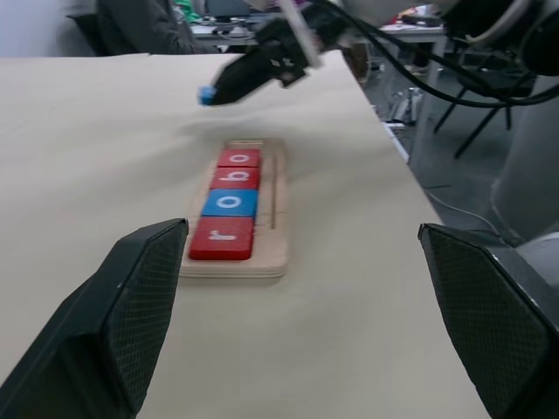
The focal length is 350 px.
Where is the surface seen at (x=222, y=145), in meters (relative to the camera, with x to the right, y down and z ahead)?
(-0.055, -0.066, 0.334)

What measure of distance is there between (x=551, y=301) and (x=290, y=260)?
0.150 meters

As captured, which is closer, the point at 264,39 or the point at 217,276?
the point at 217,276

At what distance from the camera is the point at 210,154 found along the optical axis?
12.61 inches

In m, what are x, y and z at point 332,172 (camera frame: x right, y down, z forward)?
(0.046, -0.035, 0.293)

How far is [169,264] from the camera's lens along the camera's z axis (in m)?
0.087

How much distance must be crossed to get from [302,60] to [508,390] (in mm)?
288

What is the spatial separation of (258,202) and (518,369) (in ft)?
0.611

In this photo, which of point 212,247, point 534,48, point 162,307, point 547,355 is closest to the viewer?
point 547,355

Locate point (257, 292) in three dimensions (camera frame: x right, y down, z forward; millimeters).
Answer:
(-12, 43, 184)

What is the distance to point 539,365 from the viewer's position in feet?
0.187

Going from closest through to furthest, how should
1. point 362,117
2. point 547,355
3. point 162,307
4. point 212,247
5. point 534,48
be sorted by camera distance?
point 547,355
point 162,307
point 212,247
point 534,48
point 362,117

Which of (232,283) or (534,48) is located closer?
(232,283)

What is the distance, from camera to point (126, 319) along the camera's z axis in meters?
0.062

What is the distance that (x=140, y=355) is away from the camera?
6.8cm

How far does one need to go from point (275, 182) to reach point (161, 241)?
0.605ft

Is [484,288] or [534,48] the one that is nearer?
[484,288]

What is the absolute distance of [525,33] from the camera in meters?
0.286

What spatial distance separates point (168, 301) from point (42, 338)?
0.107ft

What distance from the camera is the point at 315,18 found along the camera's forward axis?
0.926 ft

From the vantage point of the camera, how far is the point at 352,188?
0.271m

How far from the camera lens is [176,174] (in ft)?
0.955

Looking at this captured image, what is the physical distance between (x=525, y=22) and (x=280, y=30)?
20.6 centimetres
